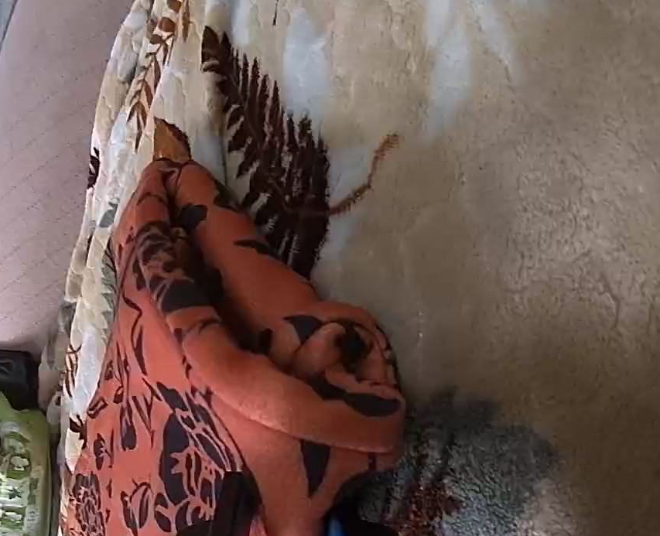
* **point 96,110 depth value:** 485 millimeters
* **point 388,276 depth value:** 136 millimeters
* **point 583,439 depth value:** 81 millimeters
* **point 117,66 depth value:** 465 millimeters
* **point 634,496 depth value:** 68 millimeters
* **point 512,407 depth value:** 96 millimeters
